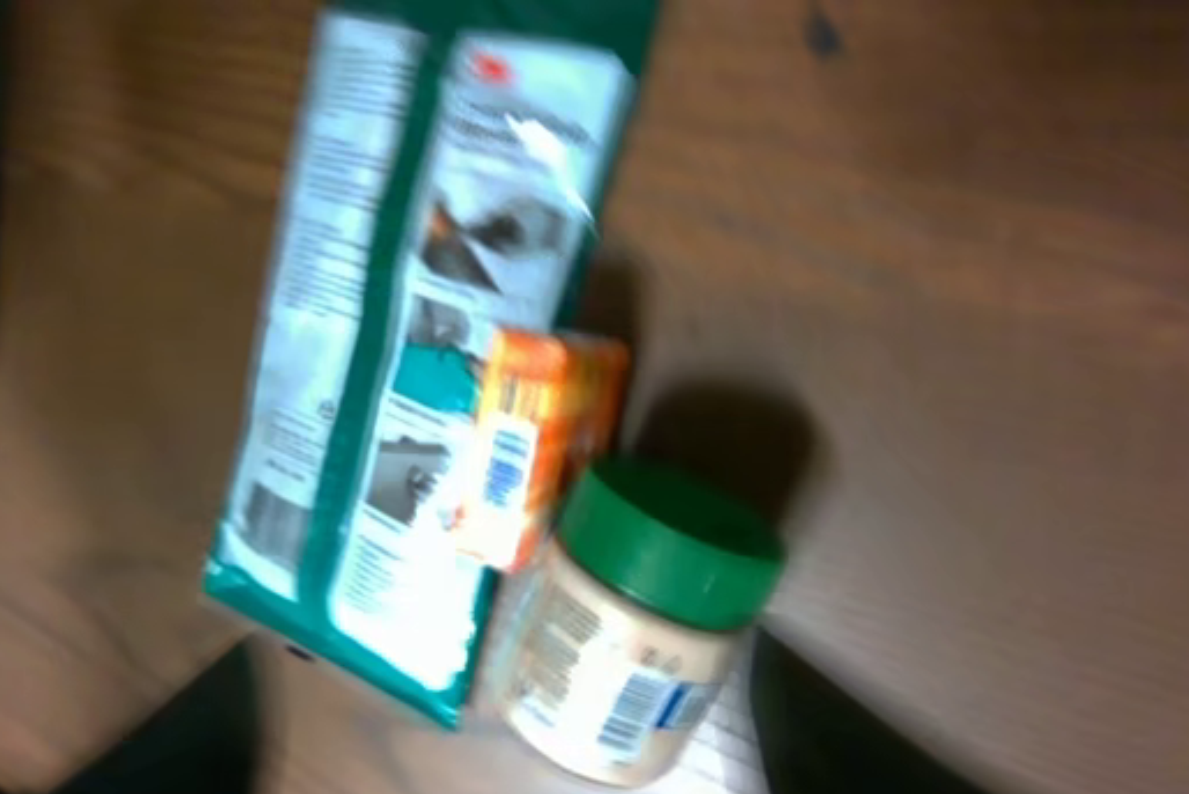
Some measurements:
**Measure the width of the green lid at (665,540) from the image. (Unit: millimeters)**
approx. 61 mm

